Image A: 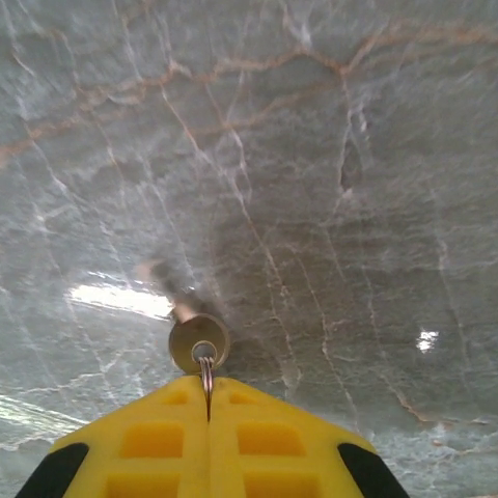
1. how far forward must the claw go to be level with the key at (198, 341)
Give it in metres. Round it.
0.01 m
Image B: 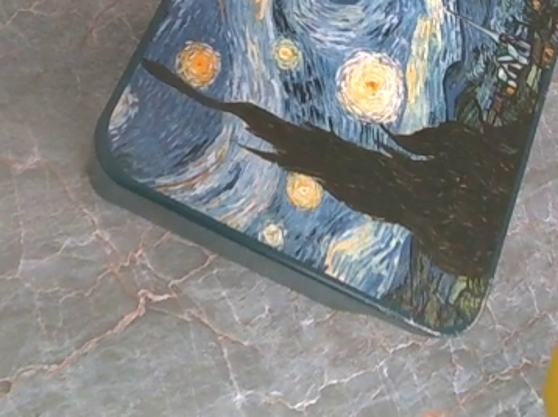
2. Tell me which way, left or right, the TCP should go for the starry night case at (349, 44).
right
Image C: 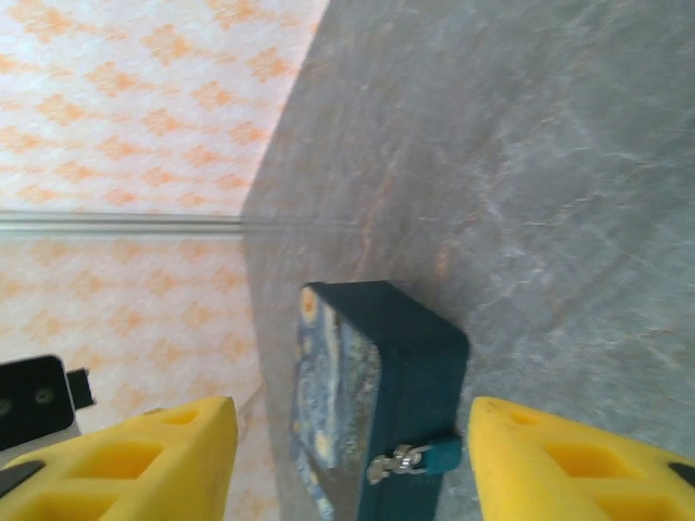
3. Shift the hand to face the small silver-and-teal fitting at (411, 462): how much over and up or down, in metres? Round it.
right by 0.04 m and down by 0.18 m
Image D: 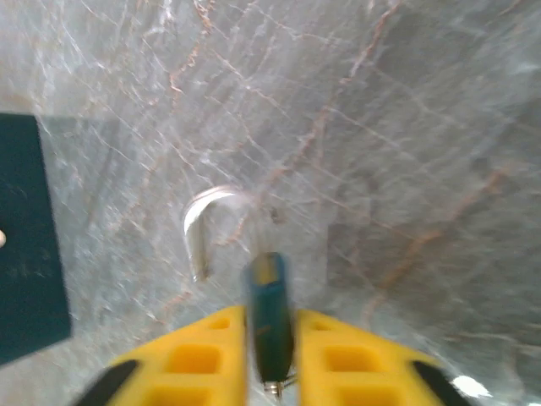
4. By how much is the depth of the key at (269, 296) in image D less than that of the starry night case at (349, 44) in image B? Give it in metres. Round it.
0.10 m
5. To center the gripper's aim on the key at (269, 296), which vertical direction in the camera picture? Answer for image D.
up
